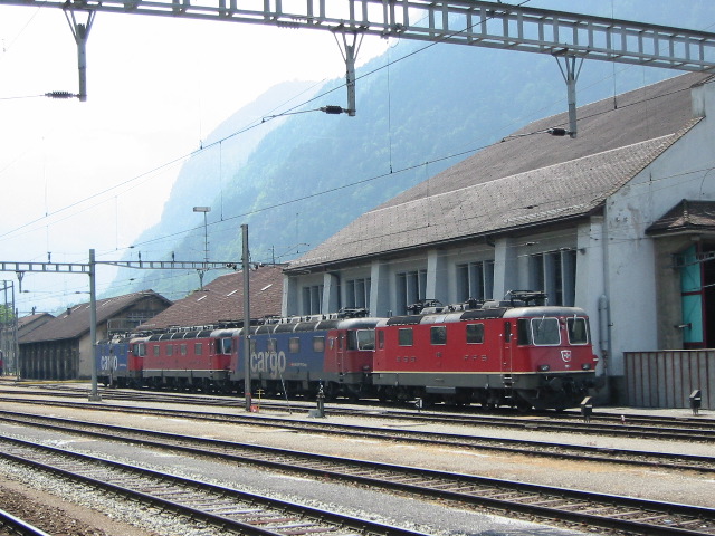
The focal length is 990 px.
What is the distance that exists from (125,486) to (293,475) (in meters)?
2.91

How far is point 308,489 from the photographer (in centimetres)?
1555

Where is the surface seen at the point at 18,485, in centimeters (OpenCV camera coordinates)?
(-590, 378, 1723)

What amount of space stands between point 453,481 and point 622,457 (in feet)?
14.1

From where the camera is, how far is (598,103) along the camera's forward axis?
50.5 metres

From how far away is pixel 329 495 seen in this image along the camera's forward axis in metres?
14.9

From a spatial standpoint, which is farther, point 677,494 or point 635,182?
point 635,182

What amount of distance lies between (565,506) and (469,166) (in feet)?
137

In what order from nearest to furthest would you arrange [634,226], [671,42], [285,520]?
[285,520]
[671,42]
[634,226]

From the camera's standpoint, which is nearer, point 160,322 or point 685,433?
point 685,433

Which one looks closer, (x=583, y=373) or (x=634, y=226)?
(x=583, y=373)

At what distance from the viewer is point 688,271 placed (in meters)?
35.8

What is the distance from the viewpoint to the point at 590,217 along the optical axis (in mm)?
34562

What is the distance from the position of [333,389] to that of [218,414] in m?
7.39

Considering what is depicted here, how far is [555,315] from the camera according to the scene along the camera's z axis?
3002 centimetres

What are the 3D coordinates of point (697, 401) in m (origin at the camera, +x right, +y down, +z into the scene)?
(9.84, 3.86, 28.66)

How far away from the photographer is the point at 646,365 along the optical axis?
33.9 meters

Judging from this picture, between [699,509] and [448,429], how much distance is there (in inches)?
547

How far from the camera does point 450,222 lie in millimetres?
43500

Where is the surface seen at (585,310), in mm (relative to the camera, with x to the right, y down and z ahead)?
(8080, 1521, 35031)

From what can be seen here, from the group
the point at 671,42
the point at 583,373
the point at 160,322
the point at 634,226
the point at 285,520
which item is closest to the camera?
the point at 285,520

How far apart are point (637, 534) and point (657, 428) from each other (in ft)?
42.6

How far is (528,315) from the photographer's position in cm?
2958
